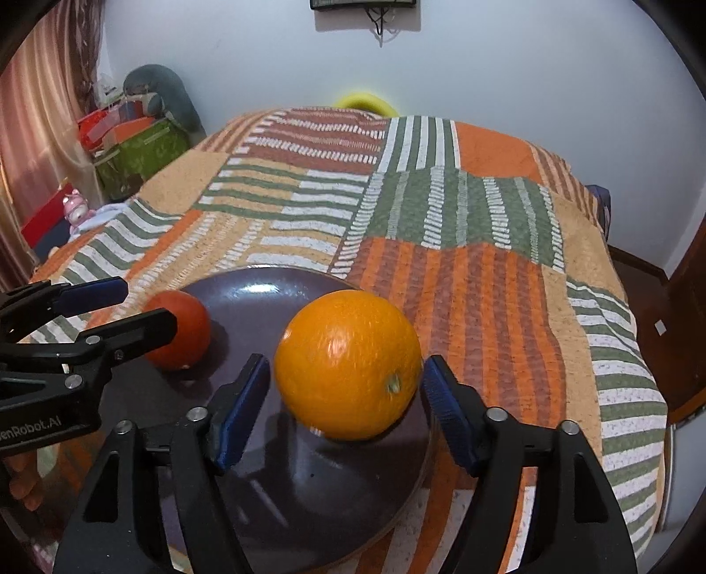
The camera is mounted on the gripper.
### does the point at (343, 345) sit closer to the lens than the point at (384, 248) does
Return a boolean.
true

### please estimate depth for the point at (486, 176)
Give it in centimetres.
26.0 centimetres

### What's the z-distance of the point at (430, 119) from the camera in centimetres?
36.7 centimetres

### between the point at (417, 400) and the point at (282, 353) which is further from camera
the point at (417, 400)

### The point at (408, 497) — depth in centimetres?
9.5 centimetres

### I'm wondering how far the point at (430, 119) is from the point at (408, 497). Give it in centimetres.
47.7 centimetres

